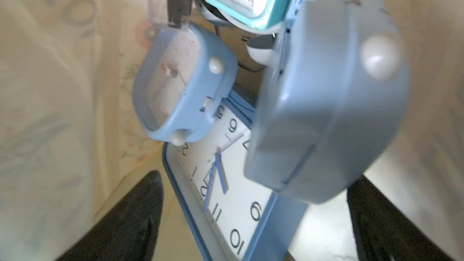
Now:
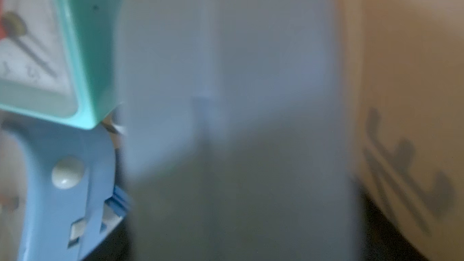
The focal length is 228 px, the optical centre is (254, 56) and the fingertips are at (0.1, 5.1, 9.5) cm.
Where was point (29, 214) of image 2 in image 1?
[191, 79]
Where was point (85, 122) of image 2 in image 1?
[261, 24]
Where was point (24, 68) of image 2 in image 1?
out of view
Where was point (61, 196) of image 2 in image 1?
[209, 77]
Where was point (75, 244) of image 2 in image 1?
[202, 111]
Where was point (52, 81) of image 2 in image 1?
out of view
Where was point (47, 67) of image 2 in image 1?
out of view
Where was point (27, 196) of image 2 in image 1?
[193, 68]
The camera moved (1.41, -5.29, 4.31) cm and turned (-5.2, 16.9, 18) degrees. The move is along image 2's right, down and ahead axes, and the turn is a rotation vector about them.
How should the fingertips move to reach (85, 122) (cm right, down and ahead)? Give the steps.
Same point in image 1: (261, 24)
Lens distortion: small
Without the rotation = (261, 24) rotated by (5.2, -16.9, -18) degrees = (178, 11)
Parallax in y = 11 − 122 = -111 px
Pixels from centre = 11 − 56 = -45 px
Depth = (focal length × move down − pixels from centre × move ahead) ÷ parallax = (228 × (-5.29) − (-45) × 4.31) ÷ (-111) = (-1206.12 − (-193.95)) ÷ (-111) = -1012.17 ÷ (-111) = 9.1 cm
Right of the camera ≈ -6.7 cm
Down from the camera ≈ 2.5 cm
From the fingertips = (right, down, depth) − fingertips = (-6.7, 2.5, 9.1) − (0.1, 5.1, 9.5) = (-6.8, -2.6, -0.4) cm
Between the fingers? no
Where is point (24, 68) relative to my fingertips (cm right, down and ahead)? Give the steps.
Same point in image 1: out of view, so can't triangulate
Depth ≈ 8.6 cm
Right of the camera = (x − centre x) × depth ÷ focal length = (24 − 254) × 8.6 ÷ 228 = -8.7 cm
Down from the camera = (y − centre y) × depth ÷ focal length = (68 − 56) × 8.6 ÷ 228 = 0.5 cm
From the fingertips = (right, down, depth) − fingertips = (-8.7, 0.5, 8.6) − (0.1, 5.1, 9.5) = (-8.8, -4.6, -0.9) cm
Between the fingers? no
